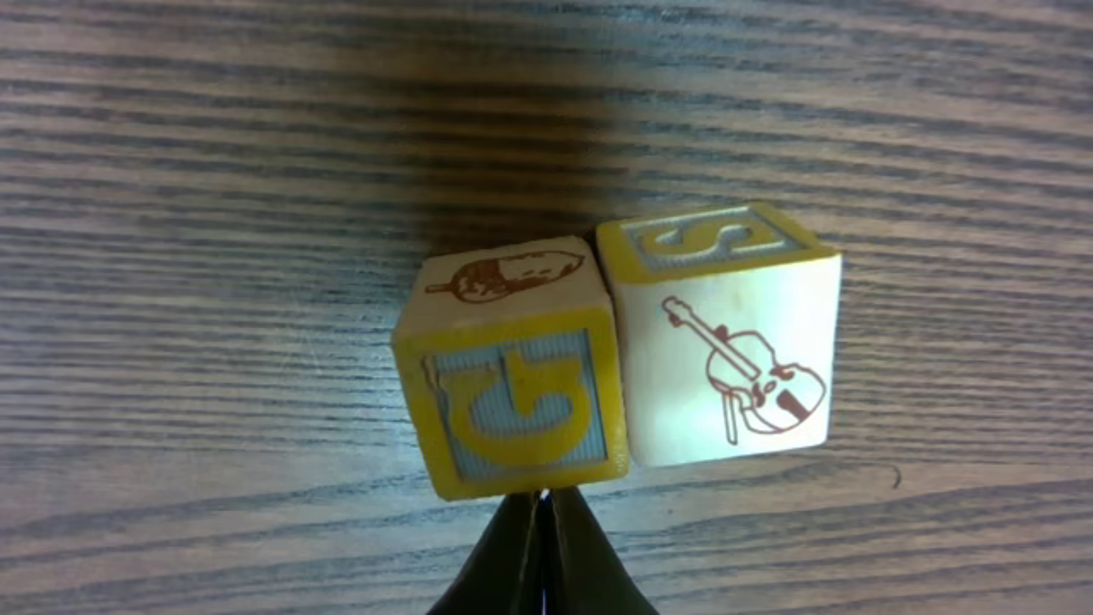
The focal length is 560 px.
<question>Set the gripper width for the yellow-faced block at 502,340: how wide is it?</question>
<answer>0.029 m</answer>
